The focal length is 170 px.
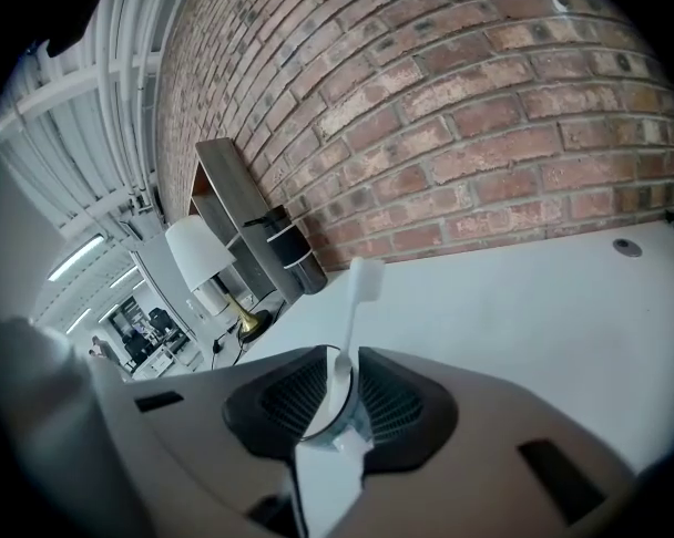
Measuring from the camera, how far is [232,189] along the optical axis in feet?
1.421

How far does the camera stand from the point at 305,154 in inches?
13.81

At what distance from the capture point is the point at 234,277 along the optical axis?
3.396 feet

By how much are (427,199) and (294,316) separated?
1.286 feet

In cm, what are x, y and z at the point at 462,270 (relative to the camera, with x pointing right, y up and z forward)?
(22.2, -0.3, 25.6)

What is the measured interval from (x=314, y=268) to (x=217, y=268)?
0.815ft

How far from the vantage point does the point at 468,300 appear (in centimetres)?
20.5

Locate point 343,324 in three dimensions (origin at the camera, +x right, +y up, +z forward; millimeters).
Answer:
(11, -102, 298)

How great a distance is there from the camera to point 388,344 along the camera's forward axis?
216mm

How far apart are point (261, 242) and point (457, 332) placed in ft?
1.709

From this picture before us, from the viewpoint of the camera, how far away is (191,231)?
35.3cm

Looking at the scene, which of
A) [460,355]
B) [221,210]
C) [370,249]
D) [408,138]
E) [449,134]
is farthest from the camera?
[221,210]

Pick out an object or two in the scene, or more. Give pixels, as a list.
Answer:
- white toothbrush (359, 296)

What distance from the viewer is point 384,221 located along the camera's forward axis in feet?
1.152

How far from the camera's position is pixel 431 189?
0.261 m

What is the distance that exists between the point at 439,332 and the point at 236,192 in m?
0.596

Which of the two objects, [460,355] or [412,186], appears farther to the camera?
[412,186]

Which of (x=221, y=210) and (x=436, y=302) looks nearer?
(x=436, y=302)
